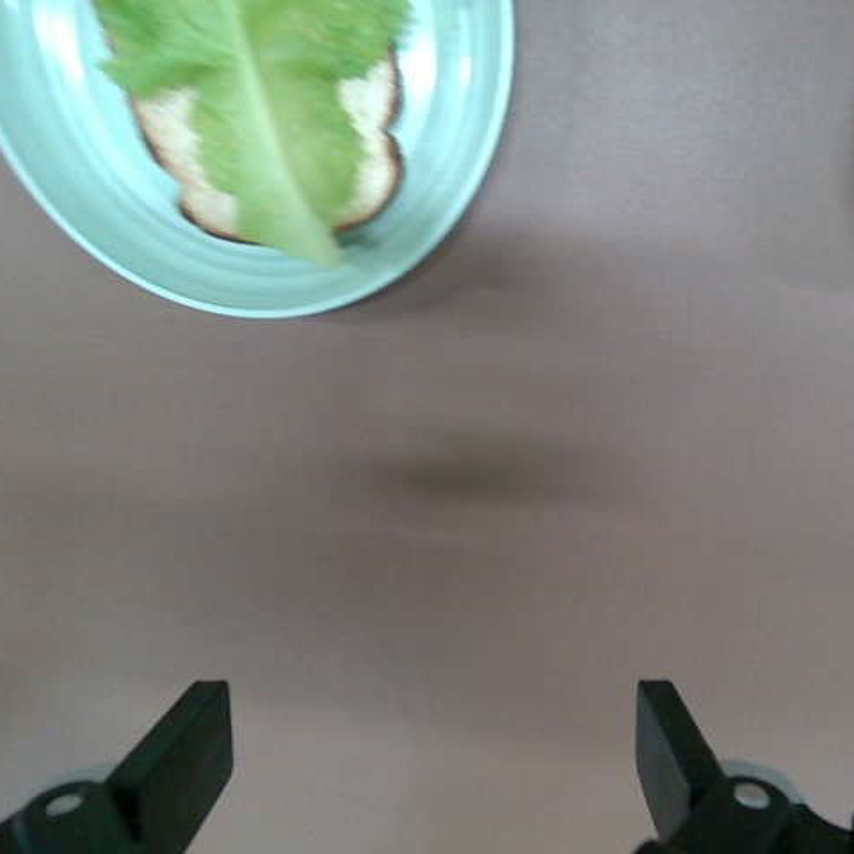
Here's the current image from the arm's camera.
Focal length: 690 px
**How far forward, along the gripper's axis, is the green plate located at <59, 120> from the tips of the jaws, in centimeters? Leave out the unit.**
11.8

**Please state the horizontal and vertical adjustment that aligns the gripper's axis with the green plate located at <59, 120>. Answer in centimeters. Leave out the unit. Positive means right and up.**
-15.4, 17.6

